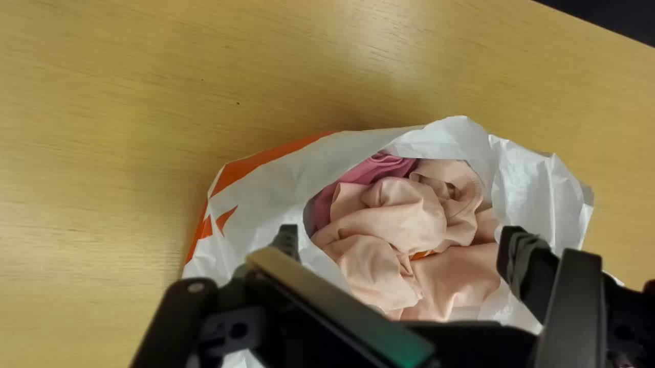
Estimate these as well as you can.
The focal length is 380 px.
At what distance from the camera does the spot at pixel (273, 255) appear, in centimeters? Looks like 11.7 centimeters.
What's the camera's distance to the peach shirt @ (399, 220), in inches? Approximately 13.2 inches.
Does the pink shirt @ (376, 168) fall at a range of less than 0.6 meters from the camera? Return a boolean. True
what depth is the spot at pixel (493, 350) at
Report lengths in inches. 3.4 inches.
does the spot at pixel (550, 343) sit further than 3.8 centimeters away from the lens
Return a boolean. True
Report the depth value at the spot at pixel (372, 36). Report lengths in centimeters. 33.2 centimeters.
